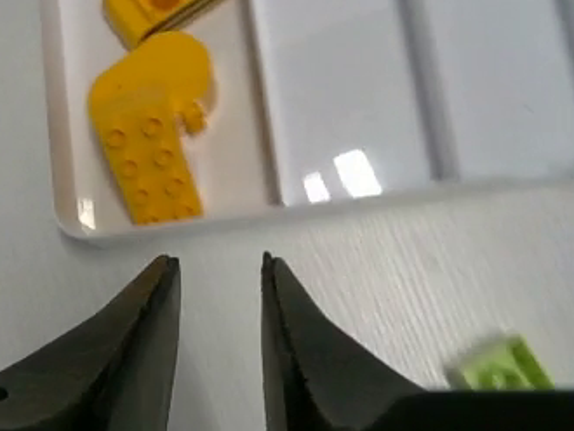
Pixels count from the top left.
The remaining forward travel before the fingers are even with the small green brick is 53 millimetres.
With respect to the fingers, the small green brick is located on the right.
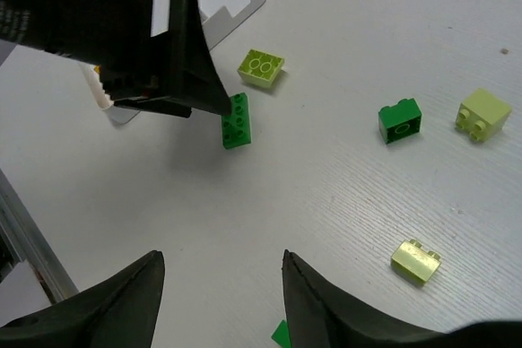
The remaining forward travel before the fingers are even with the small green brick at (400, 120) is 182 millimetres.
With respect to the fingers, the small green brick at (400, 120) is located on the right.
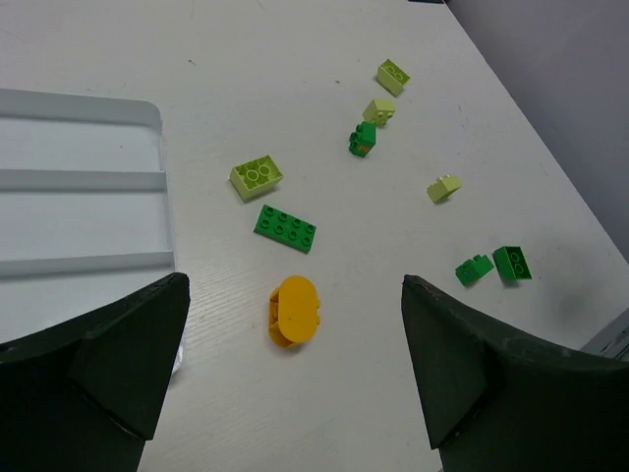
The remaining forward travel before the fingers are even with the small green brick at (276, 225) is 191 millimetres.
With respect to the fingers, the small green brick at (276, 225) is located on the left.
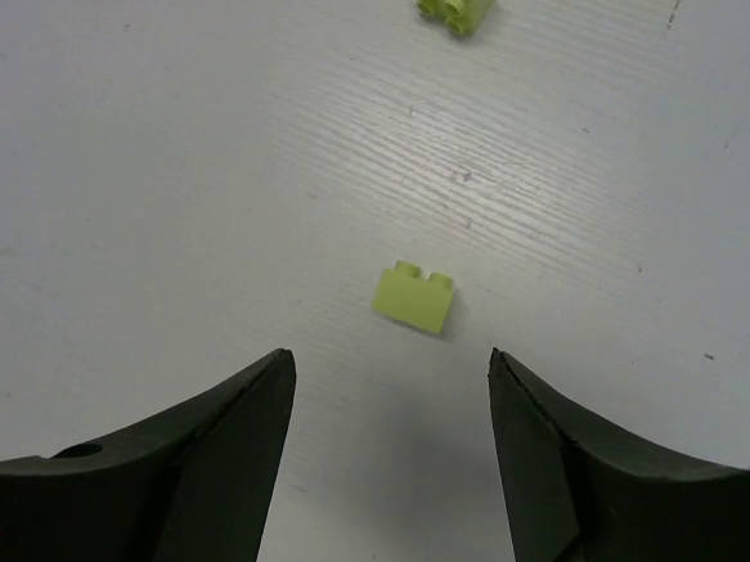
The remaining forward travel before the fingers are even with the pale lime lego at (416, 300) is 57 millimetres.
